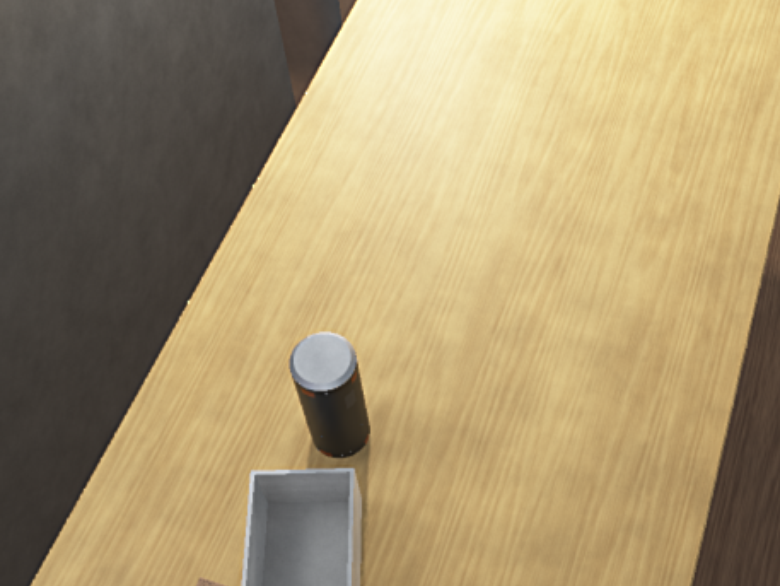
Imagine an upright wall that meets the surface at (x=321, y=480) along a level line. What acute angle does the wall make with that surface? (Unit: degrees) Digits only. 1
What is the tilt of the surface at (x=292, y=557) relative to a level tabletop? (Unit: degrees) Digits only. 0
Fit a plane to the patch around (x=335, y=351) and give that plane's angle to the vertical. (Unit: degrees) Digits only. 90
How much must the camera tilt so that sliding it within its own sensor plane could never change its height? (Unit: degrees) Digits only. 34
